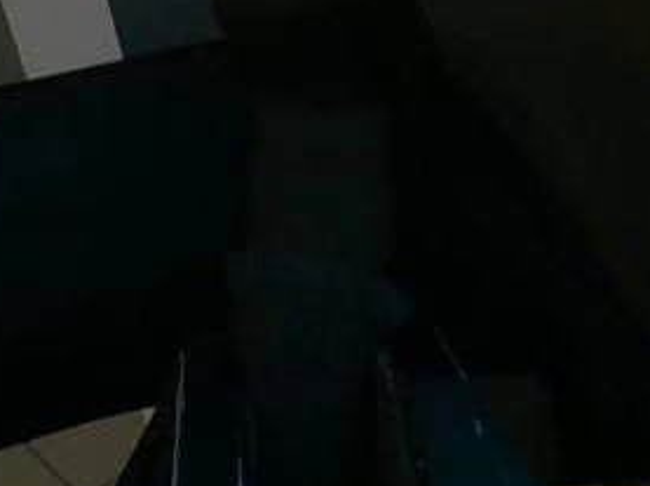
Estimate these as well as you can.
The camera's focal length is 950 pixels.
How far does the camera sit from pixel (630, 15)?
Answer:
That's 41.9 cm.
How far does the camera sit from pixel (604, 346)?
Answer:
That's 48.5 cm.
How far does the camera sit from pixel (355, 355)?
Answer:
That's 9.3 cm.
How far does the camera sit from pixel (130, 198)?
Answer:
That's 46.2 cm.
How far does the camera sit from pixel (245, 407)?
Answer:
That's 8.6 cm.
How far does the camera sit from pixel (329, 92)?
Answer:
That's 10.8 cm.
